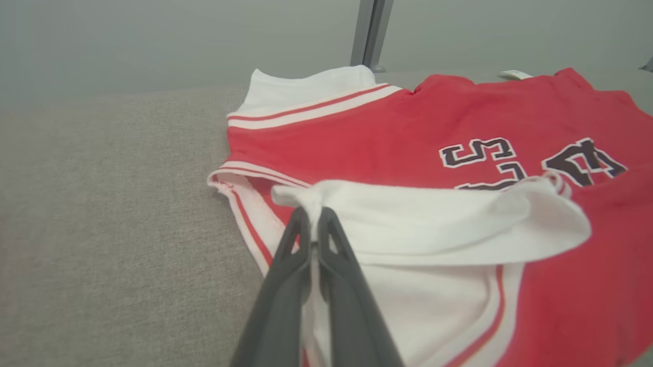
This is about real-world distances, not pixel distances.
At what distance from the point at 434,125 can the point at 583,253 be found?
12.0cm

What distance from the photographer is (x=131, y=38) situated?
433 mm

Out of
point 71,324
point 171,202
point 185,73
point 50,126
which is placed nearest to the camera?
point 71,324

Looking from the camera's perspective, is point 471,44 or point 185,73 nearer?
point 185,73

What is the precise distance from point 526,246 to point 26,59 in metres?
0.629

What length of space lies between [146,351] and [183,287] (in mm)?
27

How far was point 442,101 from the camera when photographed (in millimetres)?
239

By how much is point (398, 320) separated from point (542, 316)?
6.6 cm

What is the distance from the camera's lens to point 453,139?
0.709ft

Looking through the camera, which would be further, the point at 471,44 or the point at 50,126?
the point at 471,44

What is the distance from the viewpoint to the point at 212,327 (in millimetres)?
114

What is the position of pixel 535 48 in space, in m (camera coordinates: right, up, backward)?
(0.504, 0.325, -0.712)

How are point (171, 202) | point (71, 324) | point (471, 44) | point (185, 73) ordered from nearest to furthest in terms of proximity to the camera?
point (71, 324) < point (171, 202) < point (185, 73) < point (471, 44)

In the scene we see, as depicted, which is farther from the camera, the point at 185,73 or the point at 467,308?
the point at 185,73

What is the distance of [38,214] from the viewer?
0.457ft

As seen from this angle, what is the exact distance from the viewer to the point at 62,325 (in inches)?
4.18

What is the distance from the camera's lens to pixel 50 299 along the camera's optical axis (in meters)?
0.112

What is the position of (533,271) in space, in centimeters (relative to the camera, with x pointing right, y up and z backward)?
(10.0, -4.3, -14.0)

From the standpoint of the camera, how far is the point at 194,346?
0.356ft

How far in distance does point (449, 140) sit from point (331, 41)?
408mm

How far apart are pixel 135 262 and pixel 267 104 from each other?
15.5 centimetres

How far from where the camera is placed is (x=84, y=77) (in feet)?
1.459

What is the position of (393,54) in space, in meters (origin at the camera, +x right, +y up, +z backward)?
(0.137, 0.264, -0.611)
